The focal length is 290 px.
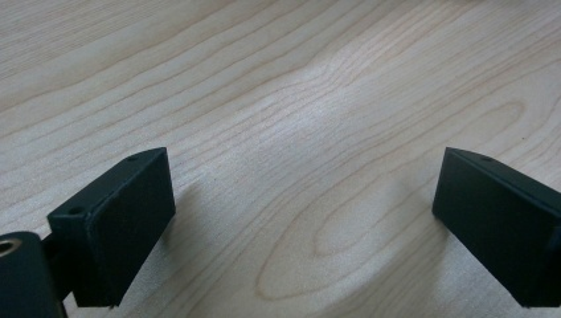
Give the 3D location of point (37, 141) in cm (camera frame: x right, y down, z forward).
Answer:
(-6.1, -0.5, 7.1)

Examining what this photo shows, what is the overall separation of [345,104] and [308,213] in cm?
3.3

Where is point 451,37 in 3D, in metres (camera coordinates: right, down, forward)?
(0.055, -0.039, 0.091)

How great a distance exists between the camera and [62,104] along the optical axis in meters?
0.076

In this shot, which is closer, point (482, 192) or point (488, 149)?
point (482, 192)

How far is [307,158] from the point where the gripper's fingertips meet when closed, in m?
0.043

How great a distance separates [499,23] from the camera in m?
0.094

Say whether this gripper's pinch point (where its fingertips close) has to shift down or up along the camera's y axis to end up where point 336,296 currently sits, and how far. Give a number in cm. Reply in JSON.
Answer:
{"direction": "down", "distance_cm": 2.1}

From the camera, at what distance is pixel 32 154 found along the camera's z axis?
6.9cm

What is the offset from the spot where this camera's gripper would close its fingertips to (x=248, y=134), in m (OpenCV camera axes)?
(-0.018, -0.014, -0.040)

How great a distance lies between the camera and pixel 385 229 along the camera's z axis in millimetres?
65

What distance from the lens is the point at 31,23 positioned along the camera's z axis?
8.8 cm

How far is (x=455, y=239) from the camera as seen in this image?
6.4cm

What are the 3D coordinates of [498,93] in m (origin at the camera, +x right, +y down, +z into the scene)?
(0.063, -0.019, 0.082)

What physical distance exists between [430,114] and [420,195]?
2.4cm

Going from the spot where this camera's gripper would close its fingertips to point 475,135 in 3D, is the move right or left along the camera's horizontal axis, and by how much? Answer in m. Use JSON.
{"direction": "right", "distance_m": 0.042}

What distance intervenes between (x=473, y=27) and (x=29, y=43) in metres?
0.138

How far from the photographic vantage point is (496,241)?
0.049 meters

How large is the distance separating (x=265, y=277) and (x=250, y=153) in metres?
0.029

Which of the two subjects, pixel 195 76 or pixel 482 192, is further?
pixel 195 76

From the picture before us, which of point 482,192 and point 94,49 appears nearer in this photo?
point 482,192

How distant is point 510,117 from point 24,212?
124mm

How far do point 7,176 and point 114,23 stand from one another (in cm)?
5.3

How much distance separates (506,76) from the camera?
0.085 metres

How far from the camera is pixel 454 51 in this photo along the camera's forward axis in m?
0.089
